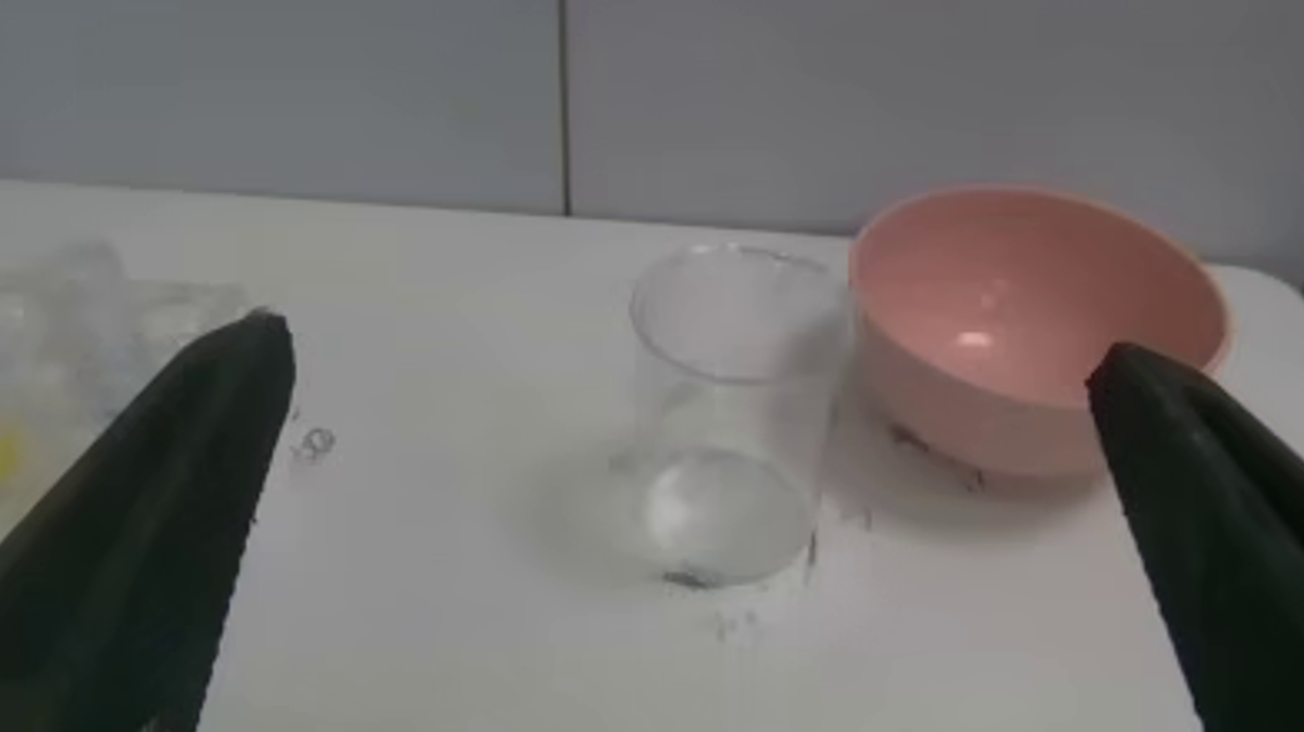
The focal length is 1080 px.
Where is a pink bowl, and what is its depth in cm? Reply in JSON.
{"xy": [1012, 277], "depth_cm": 49.9}
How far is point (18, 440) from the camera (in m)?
0.42
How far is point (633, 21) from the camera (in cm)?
52.2
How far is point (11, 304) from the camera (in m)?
0.41
